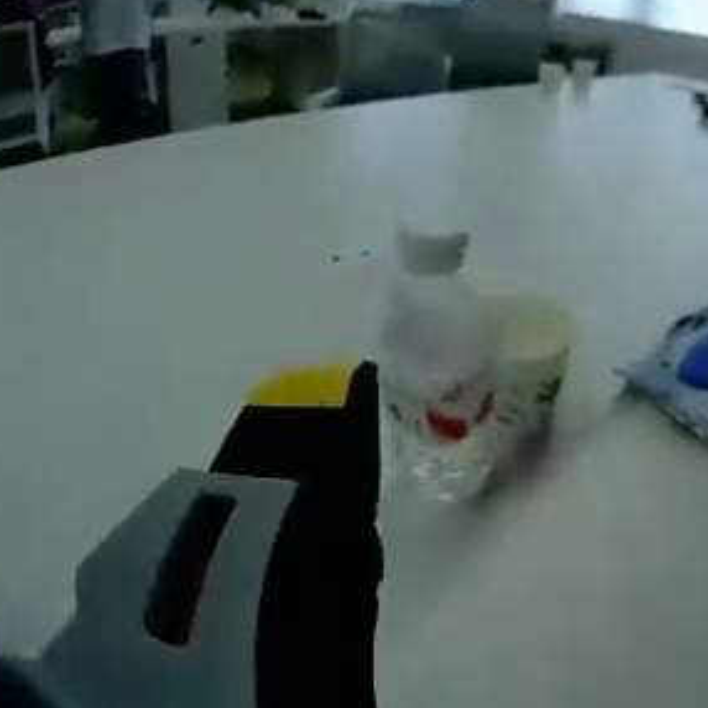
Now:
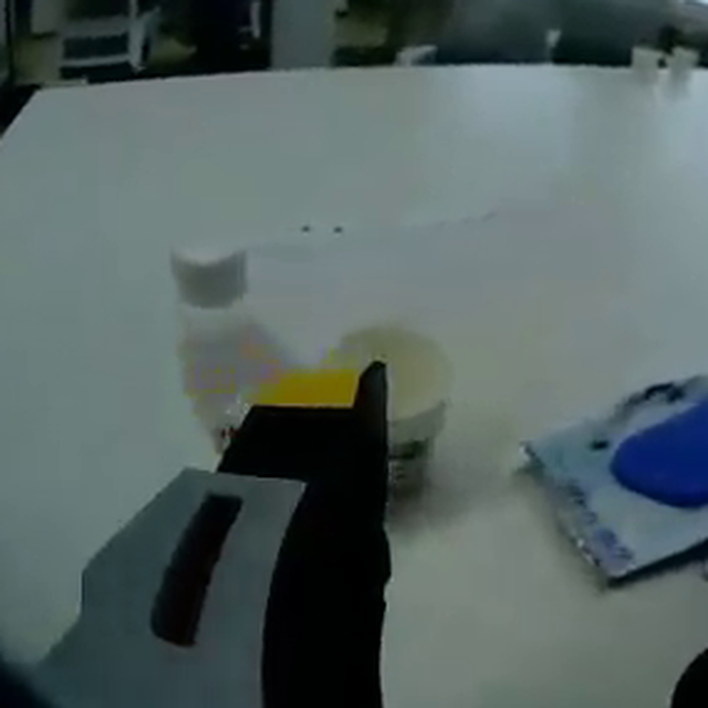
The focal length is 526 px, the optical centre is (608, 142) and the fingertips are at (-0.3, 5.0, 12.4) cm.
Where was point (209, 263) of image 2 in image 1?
[440, 242]
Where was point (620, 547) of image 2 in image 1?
out of view
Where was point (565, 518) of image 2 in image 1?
[674, 413]
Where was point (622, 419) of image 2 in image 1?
[670, 345]
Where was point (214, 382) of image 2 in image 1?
[428, 346]
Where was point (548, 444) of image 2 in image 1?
[632, 369]
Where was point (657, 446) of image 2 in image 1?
[706, 356]
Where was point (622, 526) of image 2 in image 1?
out of view
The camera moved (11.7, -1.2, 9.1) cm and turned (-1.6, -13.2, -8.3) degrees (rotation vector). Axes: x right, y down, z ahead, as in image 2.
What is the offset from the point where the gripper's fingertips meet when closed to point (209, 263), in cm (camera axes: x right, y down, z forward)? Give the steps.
Match in image 1: (440, 242)
Lens distortion: too large to triangulate
Estimated depth ≈ 14.2 cm
Right of the camera ≈ -14.1 cm
Down from the camera ≈ 4.2 cm
Offset = (right, down, depth) - fingertips = (-14.1, 4.2, 14.2) - (-0.3, 5.0, 12.4) = (-13.8, -0.8, 1.8) cm
Between the fingers? no
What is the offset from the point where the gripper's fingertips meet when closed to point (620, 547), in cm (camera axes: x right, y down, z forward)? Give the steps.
Match in image 1: out of view, so can't triangulate
Estimated depth ≈ 22.3 cm
Right of the camera ≈ 0.6 cm
Down from the camera ≈ 22.0 cm
Offset = (right, down, depth) - fingertips = (0.6, 22.0, 22.3) - (-0.3, 5.0, 12.4) = (0.9, 17.0, 9.9) cm
Between the fingers? no
